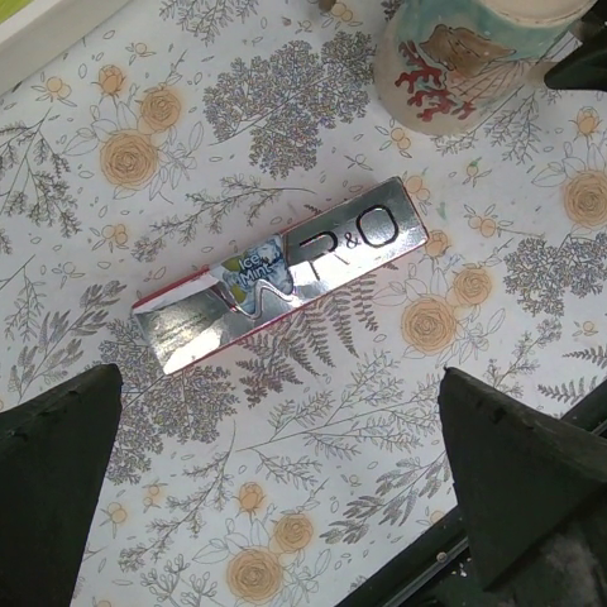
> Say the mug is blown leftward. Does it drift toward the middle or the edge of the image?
the middle
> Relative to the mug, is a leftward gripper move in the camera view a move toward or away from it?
away from
